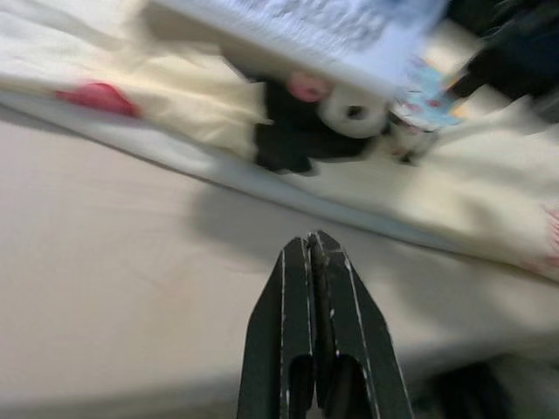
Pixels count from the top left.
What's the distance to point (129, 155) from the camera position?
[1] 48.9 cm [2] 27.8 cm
[2] 27.8 cm

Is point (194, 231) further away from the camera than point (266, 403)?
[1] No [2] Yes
[2] Yes

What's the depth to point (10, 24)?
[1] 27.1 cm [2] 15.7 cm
[1] 27.1 cm

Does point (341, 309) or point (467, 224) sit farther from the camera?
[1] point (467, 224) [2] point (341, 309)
[1] point (467, 224)

